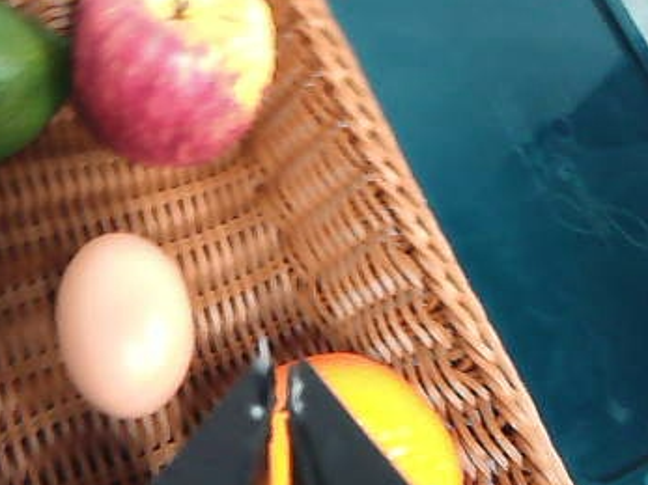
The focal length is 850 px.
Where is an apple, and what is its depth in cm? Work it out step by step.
Position in the image: (174, 36)
Endpoints: (73, 58), (273, 58)
Apparent span = 273 - 73 = 200 px
True span: about 6.8 cm
Distance from the camera = focal length * true span / apparent span = 850 * 6.8 / 200 = 28.9 cm
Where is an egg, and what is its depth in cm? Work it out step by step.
Position in the image: (124, 312)
Endpoints: (125, 234), (125, 416)
Apparent span = 416 - 234 = 182 px
True span: about 5.8 cm
Distance from the camera = focal length * true span / apparent span = 850 * 5.8 / 182 = 27.1 cm
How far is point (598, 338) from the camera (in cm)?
35.8
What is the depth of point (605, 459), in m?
0.336
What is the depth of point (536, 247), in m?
0.371
